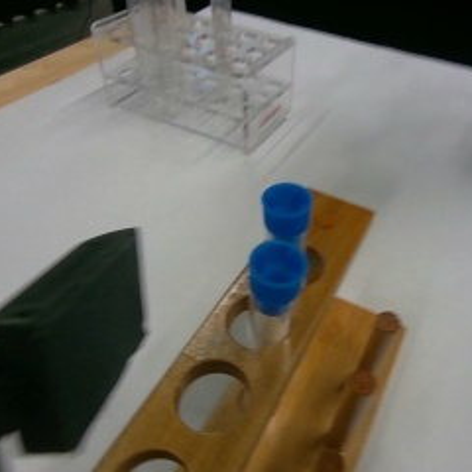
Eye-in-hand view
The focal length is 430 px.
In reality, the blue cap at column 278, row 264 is 1.5 centimeters wide.
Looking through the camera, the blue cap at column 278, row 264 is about 12.2 centimeters away.
